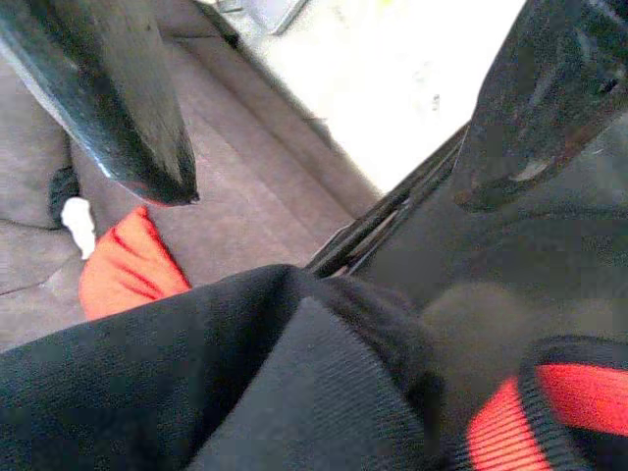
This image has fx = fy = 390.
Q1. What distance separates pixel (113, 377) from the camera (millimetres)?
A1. 70 mm

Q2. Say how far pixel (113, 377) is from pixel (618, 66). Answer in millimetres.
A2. 96 mm

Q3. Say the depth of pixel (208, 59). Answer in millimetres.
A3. 828 mm

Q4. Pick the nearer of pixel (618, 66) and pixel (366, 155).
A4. pixel (618, 66)

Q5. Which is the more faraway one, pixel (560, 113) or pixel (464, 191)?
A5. pixel (464, 191)

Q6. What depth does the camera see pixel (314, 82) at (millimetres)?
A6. 895 mm

